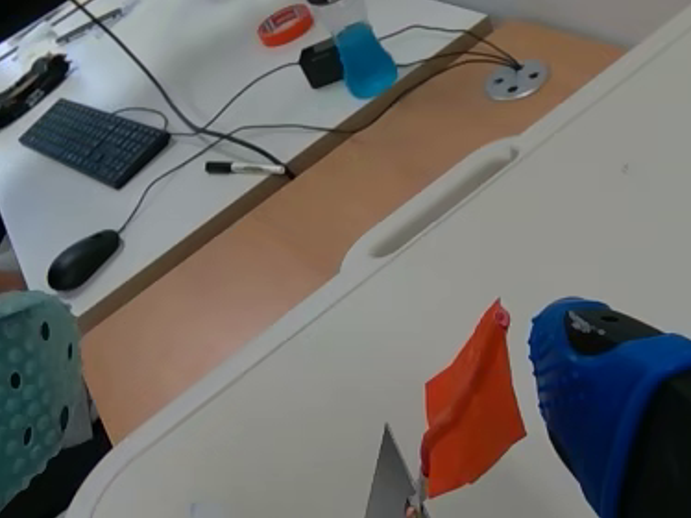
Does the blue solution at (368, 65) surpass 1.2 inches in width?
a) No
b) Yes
b
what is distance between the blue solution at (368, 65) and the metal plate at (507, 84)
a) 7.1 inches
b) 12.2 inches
a
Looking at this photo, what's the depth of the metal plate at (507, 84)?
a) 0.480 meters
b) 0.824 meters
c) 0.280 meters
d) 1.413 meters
b
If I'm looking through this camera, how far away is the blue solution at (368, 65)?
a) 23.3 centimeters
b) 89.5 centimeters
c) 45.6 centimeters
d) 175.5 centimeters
b
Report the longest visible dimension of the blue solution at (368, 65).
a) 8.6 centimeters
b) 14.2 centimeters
a
